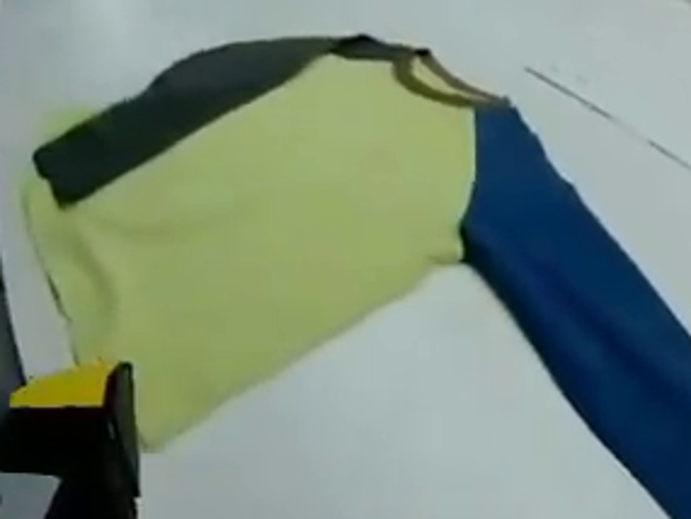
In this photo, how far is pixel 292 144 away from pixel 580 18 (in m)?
0.530

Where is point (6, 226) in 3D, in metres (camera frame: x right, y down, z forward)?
(-0.279, -0.009, 0.355)

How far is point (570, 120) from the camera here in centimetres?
46.8

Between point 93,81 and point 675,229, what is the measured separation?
0.599 m

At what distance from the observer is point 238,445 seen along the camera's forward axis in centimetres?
26.1

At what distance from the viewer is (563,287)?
0.323m

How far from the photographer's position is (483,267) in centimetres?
34.0

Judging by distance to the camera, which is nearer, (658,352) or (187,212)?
(658,352)

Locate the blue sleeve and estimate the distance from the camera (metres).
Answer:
[595, 326], 0.301 metres

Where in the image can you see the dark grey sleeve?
(170, 115)

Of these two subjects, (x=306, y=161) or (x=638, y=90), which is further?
(x=638, y=90)

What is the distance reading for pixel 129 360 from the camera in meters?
0.285

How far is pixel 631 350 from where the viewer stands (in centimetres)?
28.7

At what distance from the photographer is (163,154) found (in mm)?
417

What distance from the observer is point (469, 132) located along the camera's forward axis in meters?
0.441

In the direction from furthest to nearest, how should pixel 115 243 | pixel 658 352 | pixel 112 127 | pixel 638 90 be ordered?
pixel 638 90
pixel 112 127
pixel 115 243
pixel 658 352

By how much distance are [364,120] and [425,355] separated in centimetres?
24.3

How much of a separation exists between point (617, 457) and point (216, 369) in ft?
0.751

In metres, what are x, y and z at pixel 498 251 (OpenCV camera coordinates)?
(0.104, -0.004, 0.343)
